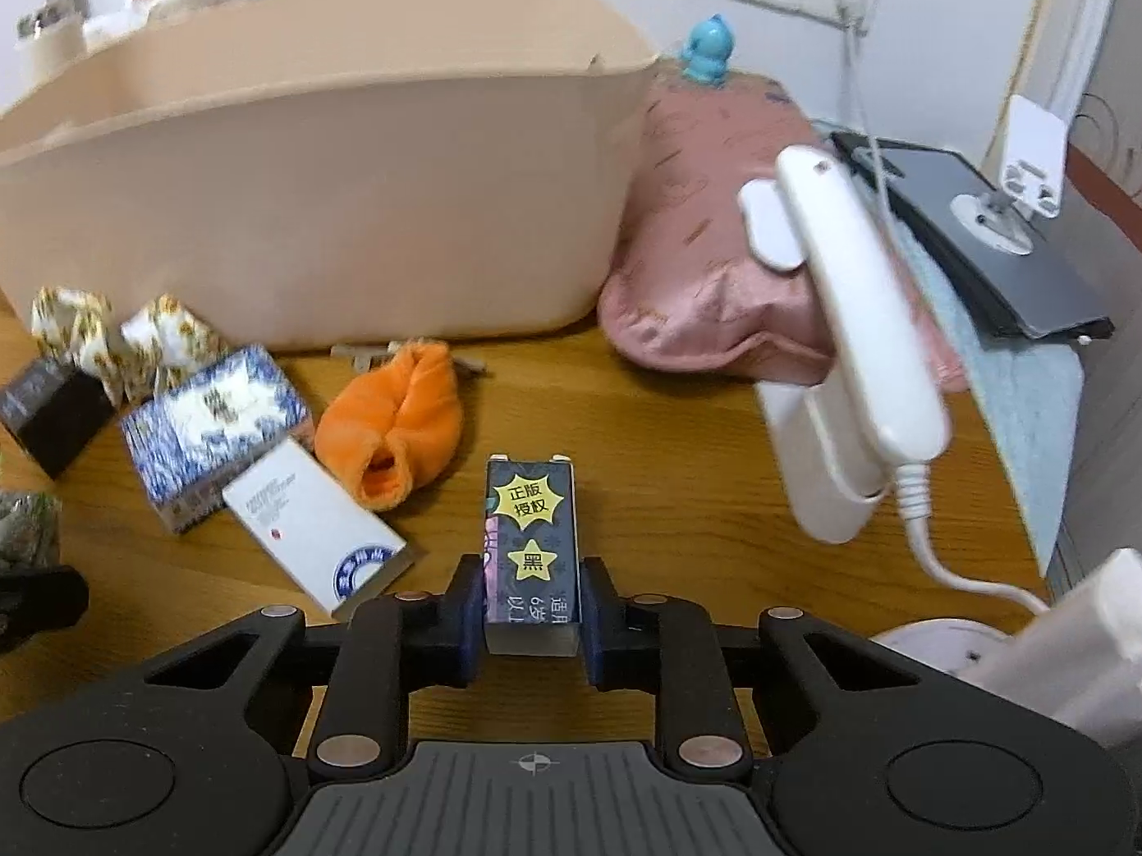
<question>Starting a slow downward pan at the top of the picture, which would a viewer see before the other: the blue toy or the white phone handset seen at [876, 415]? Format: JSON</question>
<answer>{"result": "the blue toy"}</answer>
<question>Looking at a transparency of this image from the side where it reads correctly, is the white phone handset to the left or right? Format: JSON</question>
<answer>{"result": "right"}</answer>
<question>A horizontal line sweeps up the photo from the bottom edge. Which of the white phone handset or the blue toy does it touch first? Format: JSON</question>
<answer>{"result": "the white phone handset"}</answer>
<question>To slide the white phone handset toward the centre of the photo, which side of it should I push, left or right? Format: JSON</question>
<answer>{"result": "right"}</answer>
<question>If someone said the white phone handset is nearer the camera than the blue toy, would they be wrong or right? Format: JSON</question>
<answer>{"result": "right"}</answer>
